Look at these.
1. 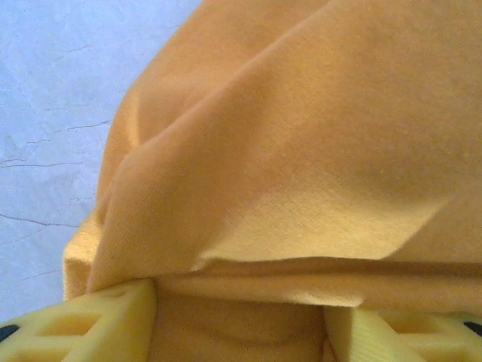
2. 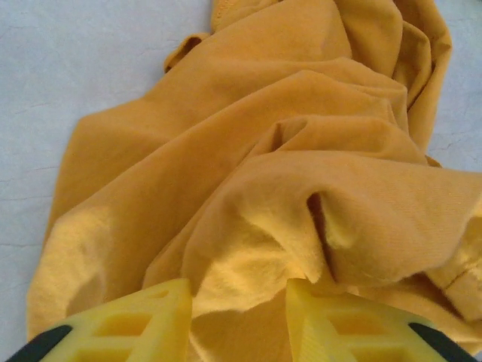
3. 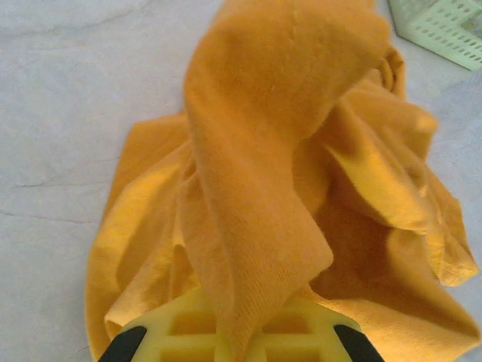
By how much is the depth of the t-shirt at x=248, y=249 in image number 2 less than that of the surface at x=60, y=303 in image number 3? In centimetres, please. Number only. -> 8.3
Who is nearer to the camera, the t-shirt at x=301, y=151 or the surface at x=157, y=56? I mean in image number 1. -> t-shirt at x=301, y=151
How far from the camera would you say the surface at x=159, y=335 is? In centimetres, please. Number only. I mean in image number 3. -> 6.1
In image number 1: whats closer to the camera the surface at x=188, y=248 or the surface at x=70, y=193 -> surface at x=188, y=248
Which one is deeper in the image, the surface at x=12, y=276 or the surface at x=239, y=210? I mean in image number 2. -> surface at x=12, y=276
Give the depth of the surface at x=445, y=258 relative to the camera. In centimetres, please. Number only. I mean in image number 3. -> 26.5
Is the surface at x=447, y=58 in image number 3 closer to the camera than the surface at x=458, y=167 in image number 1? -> No
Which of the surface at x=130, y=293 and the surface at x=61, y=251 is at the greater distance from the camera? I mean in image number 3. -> surface at x=61, y=251
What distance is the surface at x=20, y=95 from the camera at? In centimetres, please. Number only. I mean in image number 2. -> 15.5
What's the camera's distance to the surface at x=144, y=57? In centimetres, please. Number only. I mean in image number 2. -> 18.3
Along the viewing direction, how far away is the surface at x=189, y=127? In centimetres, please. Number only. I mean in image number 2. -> 14.7
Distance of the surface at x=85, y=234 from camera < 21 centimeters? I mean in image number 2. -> Yes
